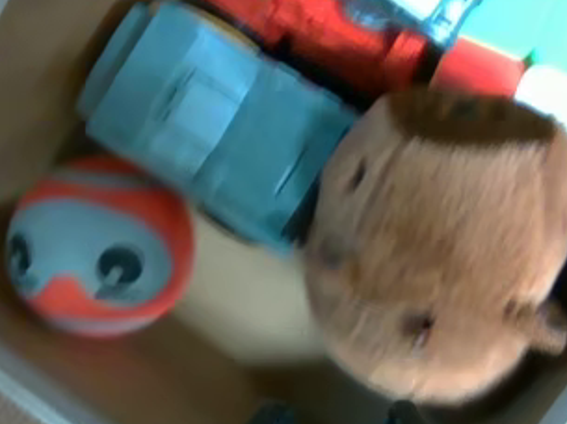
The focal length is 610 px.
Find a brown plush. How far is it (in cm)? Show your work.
Location: (448, 214)
Edge pixels: (421, 401), (464, 97)
Size in the image = √((464 - 421)² + (401 - 97)²) = 307 px
Real size ≈ 7.7 cm
Depth = focal length · real size / size in the image = 610 · 7.7 / 307 = 15.3 cm
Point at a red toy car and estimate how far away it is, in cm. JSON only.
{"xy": [289, 10], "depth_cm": 17.6}
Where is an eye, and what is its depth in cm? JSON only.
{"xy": [119, 265], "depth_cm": 18.1}
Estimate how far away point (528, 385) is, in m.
0.161
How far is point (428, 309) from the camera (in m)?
0.141
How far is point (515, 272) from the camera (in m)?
0.137
